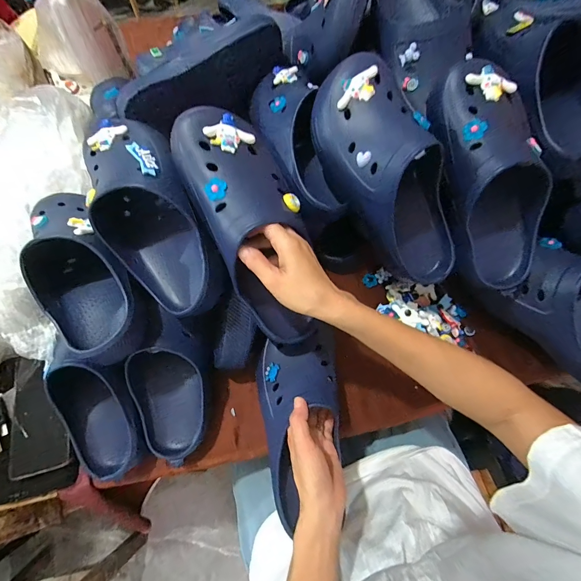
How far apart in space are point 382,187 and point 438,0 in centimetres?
34.0

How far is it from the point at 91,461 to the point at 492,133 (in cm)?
65.9

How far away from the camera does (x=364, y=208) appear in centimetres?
41.7

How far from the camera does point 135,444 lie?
407mm

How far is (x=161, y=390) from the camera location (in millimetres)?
438

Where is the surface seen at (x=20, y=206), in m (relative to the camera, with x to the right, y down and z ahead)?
(-0.373, -0.117, 0.431)

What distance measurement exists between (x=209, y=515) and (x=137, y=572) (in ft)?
0.800

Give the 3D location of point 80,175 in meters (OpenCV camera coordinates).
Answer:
(-0.316, -0.173, 0.470)

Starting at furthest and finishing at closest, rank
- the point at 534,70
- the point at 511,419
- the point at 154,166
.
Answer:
the point at 534,70 → the point at 154,166 → the point at 511,419

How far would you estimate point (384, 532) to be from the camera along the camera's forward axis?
0.420 meters

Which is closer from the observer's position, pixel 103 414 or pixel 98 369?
pixel 98 369

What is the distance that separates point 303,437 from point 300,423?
0.014 m

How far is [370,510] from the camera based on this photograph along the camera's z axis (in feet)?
1.501

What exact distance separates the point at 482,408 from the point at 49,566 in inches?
45.99

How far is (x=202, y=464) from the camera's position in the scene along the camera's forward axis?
44.7 centimetres

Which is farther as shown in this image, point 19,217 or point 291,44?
point 291,44

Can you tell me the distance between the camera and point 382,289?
549 millimetres

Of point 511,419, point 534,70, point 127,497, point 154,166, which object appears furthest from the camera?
point 127,497

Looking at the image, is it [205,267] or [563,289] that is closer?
[205,267]

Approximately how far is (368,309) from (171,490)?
3.260 feet

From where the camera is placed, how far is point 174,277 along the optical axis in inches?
15.82

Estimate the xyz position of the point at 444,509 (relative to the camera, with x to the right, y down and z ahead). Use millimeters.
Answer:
(219, 312, 445)

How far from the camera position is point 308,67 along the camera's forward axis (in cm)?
53.8
